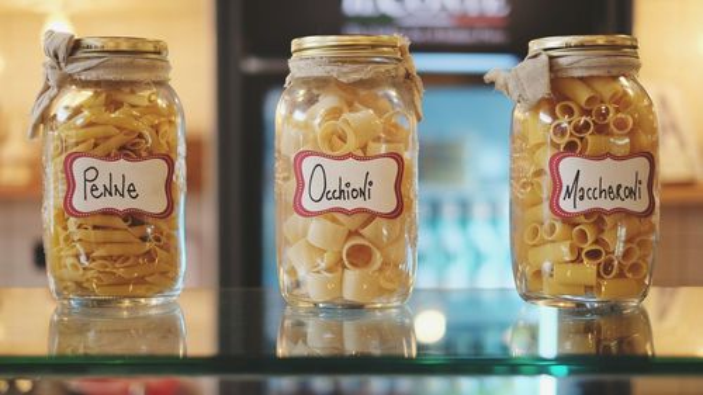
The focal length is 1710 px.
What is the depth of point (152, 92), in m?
1.500
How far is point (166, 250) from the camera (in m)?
1.486
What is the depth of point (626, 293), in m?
1.437
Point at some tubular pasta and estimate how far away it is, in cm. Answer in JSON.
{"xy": [577, 92], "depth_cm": 143.9}
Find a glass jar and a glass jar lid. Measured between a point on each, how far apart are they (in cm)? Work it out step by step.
Glass jar: at (346, 173), depth ≈ 142.5 cm
Glass jar lid: at (346, 47), depth ≈ 144.0 cm
Gap across the image ≈ 10.7 cm
Depth gap = 144.0 - 142.5 = 1.5 cm
Total distance = √(gap across the image² + depth gap²) = √(10.7² + 1.5²) = 10.8 cm
